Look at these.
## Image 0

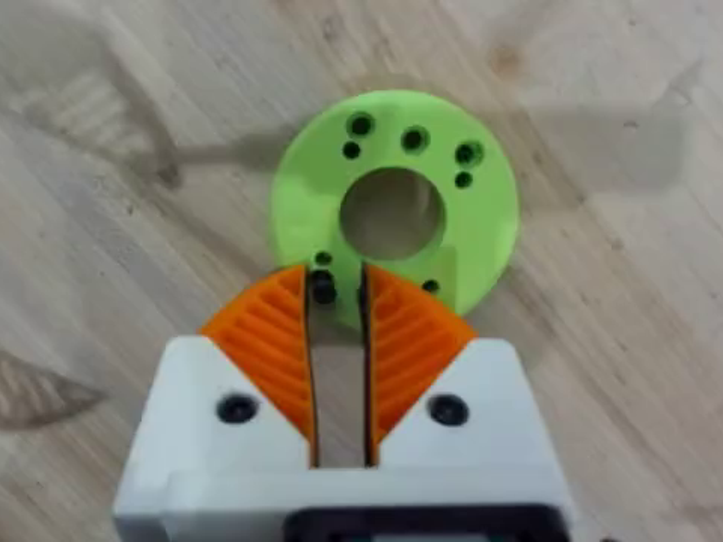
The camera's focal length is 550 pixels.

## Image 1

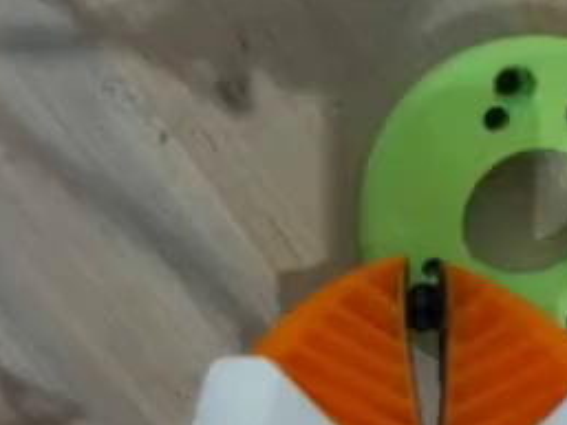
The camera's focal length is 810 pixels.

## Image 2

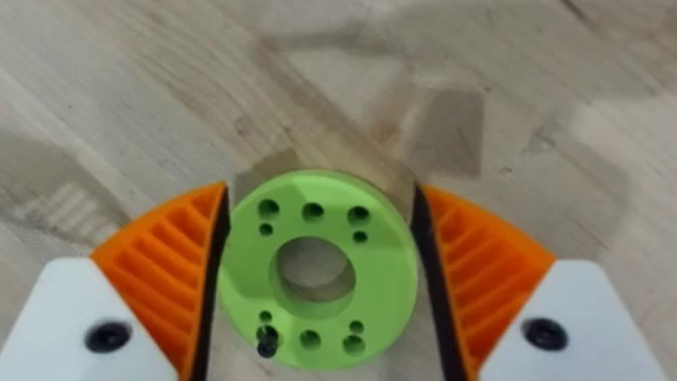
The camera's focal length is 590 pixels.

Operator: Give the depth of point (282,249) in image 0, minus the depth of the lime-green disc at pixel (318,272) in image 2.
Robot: -8.0 cm.
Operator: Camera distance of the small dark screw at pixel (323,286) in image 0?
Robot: 19.3 cm.
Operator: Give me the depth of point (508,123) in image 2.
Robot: 24.8 cm.
